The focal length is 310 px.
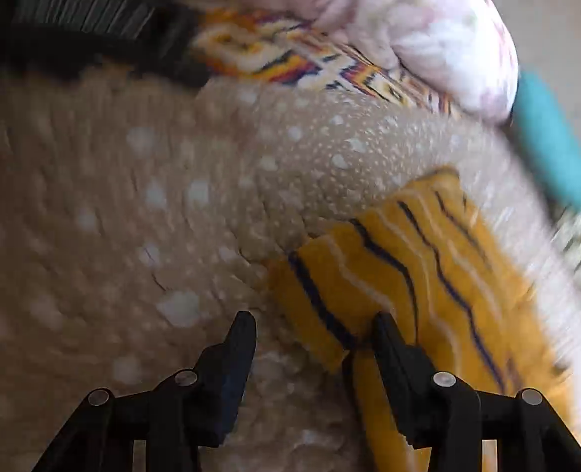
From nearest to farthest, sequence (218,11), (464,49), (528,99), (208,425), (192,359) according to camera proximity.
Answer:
1. (208,425)
2. (192,359)
3. (218,11)
4. (464,49)
5. (528,99)

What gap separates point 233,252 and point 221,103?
0.415 feet

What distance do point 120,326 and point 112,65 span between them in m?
0.205

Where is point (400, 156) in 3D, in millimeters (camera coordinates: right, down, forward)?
(113, -83, 295)

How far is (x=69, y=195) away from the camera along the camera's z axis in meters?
0.120

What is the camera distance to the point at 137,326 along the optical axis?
11.5 centimetres

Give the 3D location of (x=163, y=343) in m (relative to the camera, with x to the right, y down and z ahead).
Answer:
(-0.055, 0.045, 0.117)

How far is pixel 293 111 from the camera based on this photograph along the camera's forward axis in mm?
249

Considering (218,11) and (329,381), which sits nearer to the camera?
(329,381)

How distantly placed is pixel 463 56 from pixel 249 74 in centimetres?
40.3

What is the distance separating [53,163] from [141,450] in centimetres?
14.1

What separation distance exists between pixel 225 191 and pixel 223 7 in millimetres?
328

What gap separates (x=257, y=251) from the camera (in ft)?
0.542

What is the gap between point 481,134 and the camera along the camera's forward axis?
54.8 centimetres

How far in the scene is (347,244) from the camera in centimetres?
14.8

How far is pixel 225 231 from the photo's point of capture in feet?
0.532

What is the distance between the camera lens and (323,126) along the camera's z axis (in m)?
0.255

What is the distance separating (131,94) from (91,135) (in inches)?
2.14

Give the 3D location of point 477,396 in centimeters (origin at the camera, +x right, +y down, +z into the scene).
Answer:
(4.7, 4.2, 6.0)

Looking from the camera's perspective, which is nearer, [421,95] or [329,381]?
[329,381]

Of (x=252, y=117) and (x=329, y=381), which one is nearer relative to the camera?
(x=329, y=381)

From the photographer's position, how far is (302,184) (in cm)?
20.8

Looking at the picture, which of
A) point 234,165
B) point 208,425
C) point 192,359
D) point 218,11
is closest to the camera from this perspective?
point 208,425
